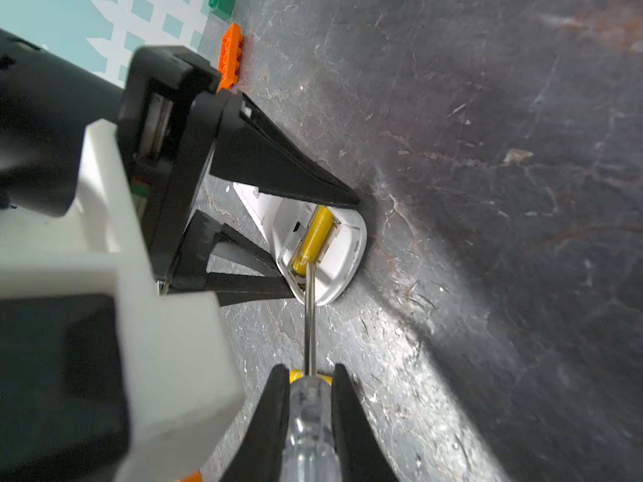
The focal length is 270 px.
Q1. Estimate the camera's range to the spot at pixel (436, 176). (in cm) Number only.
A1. 11.8

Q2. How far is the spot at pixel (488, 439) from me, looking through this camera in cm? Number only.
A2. 9.6

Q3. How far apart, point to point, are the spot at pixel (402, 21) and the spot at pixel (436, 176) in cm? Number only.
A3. 8.5

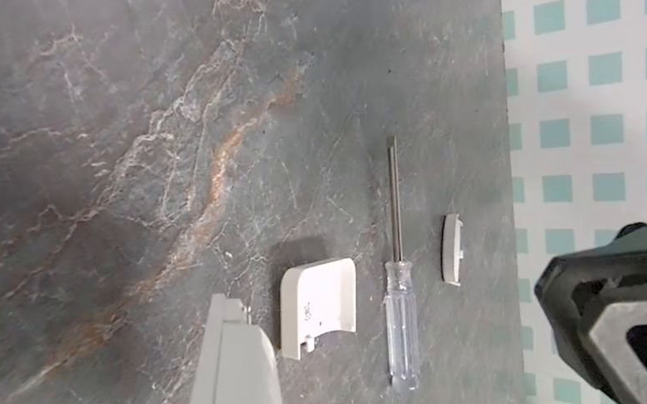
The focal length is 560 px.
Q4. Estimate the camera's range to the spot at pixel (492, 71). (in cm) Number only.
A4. 59.6

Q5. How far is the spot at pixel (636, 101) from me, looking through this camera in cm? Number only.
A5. 64.4

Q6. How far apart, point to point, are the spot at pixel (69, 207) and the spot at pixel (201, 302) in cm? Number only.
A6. 6.5

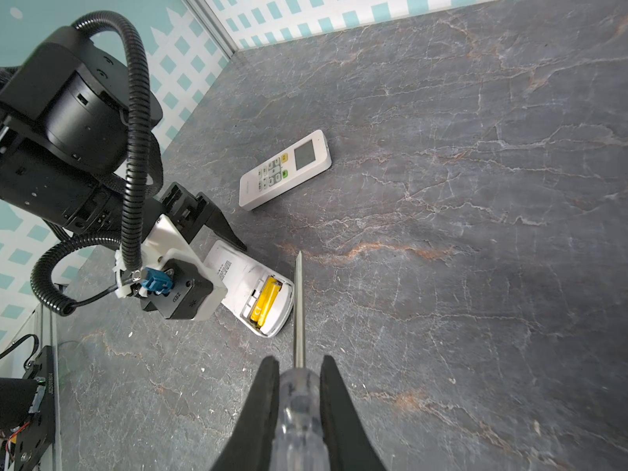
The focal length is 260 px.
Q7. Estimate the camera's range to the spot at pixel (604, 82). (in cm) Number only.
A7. 20.4

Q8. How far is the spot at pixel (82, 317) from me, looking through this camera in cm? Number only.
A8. 47.1

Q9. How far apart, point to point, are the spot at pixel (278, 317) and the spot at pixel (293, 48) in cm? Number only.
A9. 47.9

